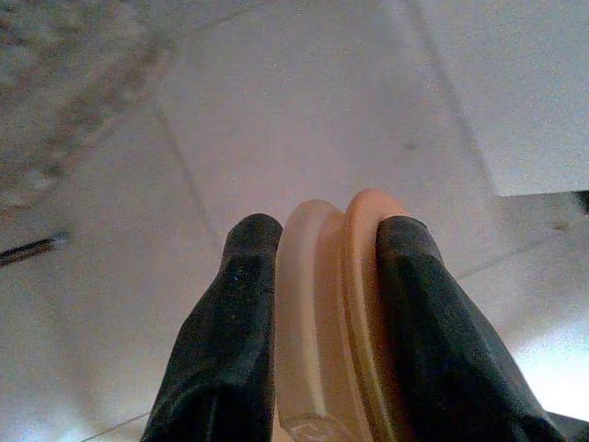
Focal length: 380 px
Verify: the surface at (183, 168) has smaller depth from the camera than the surface at (352, 388).
A) Yes B) No
Answer: B) No
If I'm looking through this camera, how far away is the surface at (323, 343)?
A) 7.1 centimetres B) 3.5 centimetres
Answer: A) 7.1 centimetres
Find the distance between the surface at (178, 154) and the camera.
A) 36.3 centimetres B) 65.4 centimetres
Answer: B) 65.4 centimetres
which is deeper the surface at (180, 219) or the surface at (318, 287)
A) the surface at (180, 219) B) the surface at (318, 287)
Answer: A) the surface at (180, 219)
Check whether the distance from the camera to the surface at (280, 317) exceeds 10 centimetres.
A) Yes B) No
Answer: B) No
